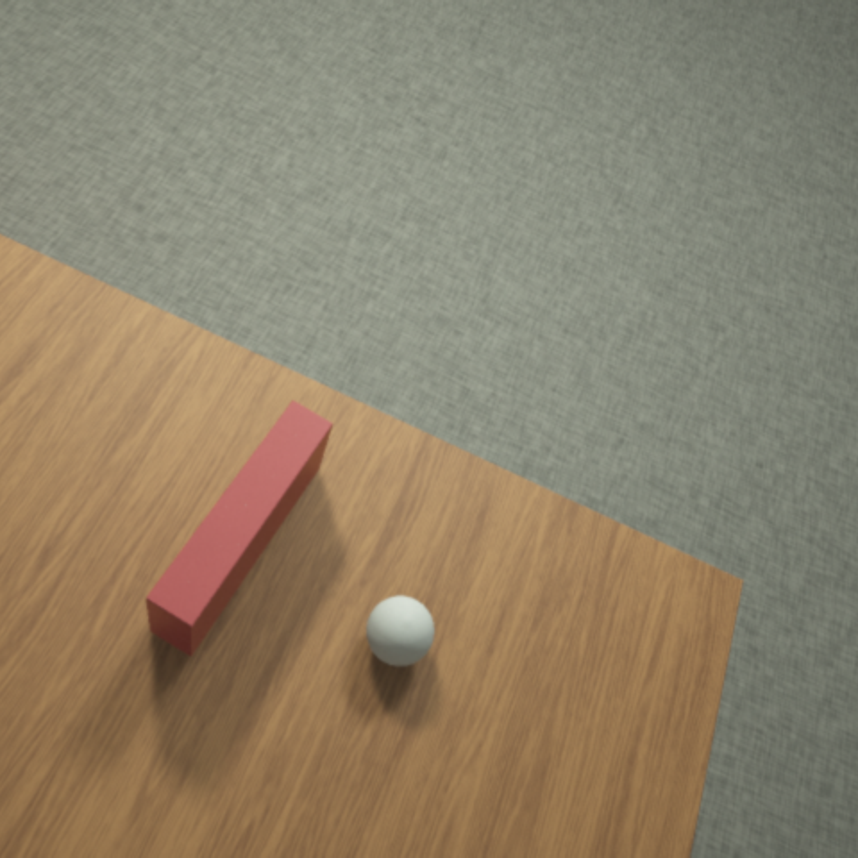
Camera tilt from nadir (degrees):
32°
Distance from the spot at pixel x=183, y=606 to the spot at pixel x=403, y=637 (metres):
0.222 metres
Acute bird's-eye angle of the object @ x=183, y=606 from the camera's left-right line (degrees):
63°
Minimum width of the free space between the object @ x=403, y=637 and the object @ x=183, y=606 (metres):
0.137 metres
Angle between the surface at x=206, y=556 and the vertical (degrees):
90°
